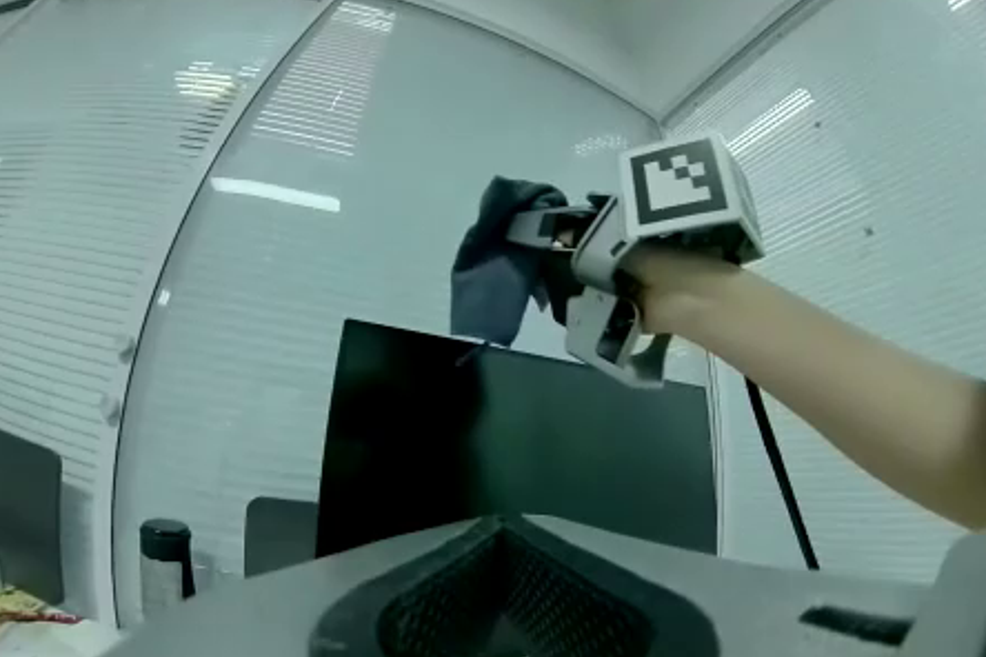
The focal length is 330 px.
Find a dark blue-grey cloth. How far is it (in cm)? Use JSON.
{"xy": [494, 271], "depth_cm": 29.4}
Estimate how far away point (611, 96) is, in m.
1.071
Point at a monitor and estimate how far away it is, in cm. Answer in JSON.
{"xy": [443, 429], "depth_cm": 35.1}
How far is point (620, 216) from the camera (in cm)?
19.4
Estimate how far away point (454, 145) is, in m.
0.695
